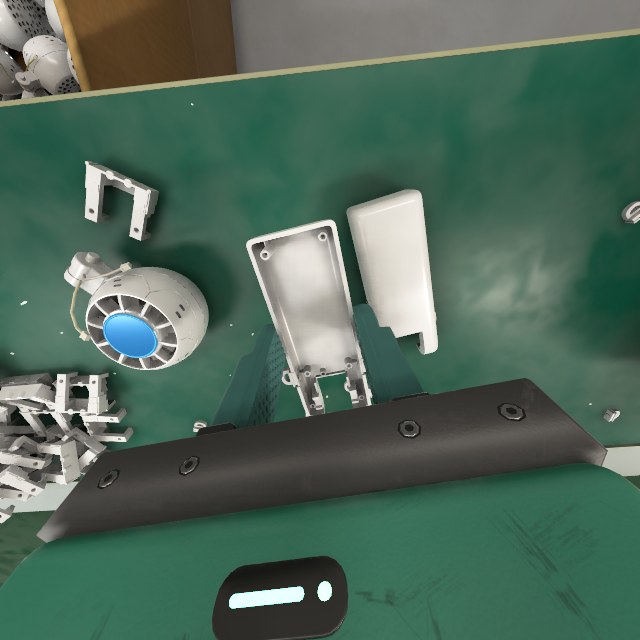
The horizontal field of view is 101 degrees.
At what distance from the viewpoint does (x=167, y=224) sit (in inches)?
7.19

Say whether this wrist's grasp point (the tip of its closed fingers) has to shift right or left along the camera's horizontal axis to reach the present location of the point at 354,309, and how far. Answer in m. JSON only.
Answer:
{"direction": "right", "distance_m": 0.020}

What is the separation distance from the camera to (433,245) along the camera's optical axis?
0.19 metres

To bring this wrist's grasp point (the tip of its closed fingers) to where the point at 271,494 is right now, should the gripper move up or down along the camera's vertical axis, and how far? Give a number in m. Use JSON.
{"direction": "down", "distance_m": 0.028}

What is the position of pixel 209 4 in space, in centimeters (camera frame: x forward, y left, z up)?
(52.5, 22.1, 63.1)

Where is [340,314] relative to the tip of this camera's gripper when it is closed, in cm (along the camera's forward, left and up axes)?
(-0.3, -1.3, 0.8)

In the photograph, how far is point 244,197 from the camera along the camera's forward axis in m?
0.17

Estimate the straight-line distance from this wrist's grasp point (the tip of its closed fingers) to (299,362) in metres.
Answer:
0.03

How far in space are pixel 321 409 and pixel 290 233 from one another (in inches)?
4.52

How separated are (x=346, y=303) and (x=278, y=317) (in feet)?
0.13

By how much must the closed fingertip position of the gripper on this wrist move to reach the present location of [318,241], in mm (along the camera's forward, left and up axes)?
(-22, 0, 44)

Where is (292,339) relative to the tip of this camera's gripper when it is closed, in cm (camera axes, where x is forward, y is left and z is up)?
(0.4, 1.5, -0.6)

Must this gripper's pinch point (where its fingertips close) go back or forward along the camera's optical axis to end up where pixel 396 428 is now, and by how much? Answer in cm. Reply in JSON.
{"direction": "back", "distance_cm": 9.6}

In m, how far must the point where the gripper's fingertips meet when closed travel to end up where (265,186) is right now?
0.10

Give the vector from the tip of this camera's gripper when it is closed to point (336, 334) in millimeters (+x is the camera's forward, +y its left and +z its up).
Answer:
(3, -11, -3)

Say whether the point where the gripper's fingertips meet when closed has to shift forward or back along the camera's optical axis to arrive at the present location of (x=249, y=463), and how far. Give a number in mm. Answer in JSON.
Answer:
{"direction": "back", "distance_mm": 95}

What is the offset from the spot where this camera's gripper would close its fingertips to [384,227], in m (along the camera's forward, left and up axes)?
(0.003, -0.039, 0.060)

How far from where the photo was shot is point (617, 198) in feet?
0.58

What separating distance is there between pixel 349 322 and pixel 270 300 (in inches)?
1.81

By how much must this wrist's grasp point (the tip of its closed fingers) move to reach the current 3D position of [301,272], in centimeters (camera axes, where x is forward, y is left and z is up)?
(-1.5, 0.9, 3.0)
